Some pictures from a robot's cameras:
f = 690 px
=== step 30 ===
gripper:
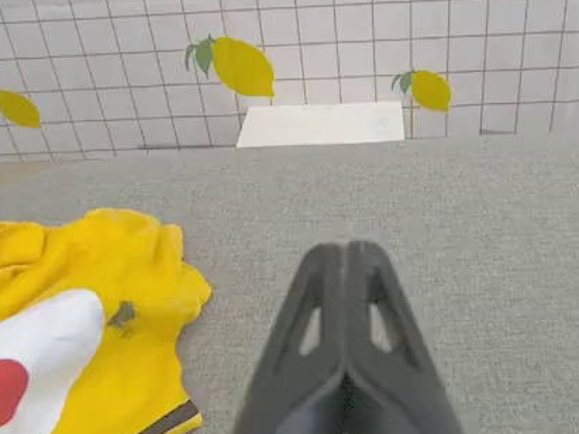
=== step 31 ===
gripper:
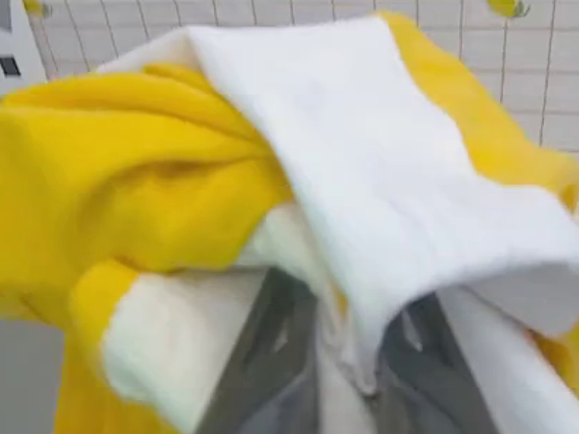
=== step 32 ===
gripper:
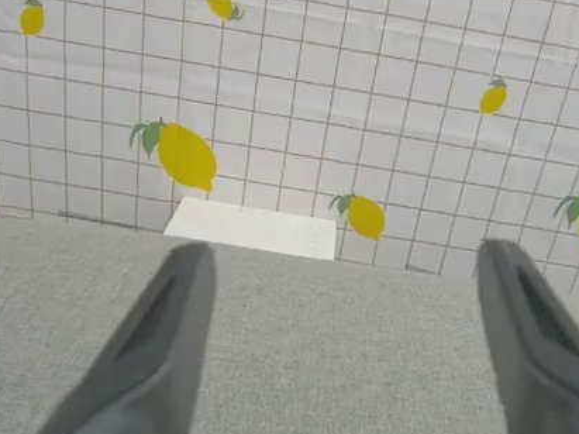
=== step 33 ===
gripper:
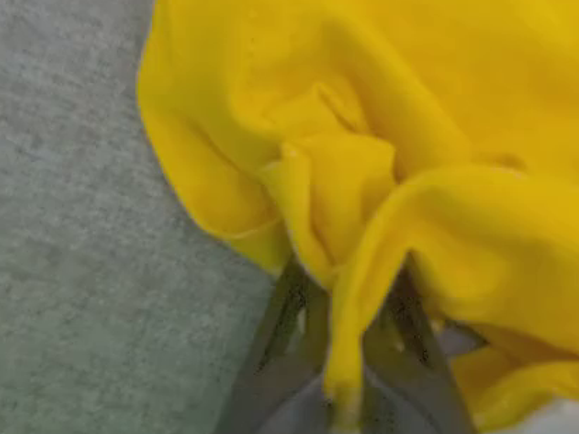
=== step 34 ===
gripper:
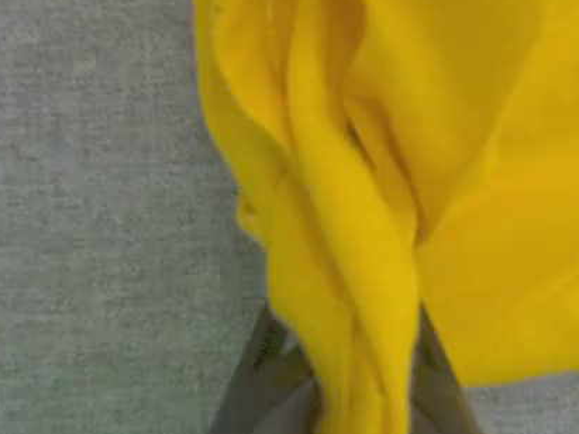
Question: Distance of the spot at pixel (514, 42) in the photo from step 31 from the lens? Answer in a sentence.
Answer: It's about 30 inches away.

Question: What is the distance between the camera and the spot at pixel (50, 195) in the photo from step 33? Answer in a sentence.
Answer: The camera is 4 inches from the spot at pixel (50, 195) in the photo from step 33.

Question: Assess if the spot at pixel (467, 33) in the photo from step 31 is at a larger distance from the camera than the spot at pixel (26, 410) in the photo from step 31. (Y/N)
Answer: N

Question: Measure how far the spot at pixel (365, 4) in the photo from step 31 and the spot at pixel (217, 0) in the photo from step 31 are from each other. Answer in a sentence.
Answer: I get 7 inches.

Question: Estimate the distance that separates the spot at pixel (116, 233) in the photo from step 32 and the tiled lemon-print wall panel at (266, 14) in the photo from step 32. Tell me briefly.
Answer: Estimated: 19 inches.

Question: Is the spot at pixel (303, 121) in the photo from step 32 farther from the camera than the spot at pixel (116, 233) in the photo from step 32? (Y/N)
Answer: Y

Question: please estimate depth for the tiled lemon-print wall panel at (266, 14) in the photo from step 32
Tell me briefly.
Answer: Estimated at 34 inches.

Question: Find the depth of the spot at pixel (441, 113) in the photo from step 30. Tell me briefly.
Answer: Close to 38 inches.

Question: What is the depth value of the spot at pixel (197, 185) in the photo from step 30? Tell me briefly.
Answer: Approximately 17 inches.

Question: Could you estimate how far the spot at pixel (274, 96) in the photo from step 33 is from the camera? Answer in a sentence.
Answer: The spot at pixel (274, 96) in the photo from step 33 sits about 4 inches away.

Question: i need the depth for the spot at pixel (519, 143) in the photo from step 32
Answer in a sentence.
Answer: It's roughly 36 inches from the lens.

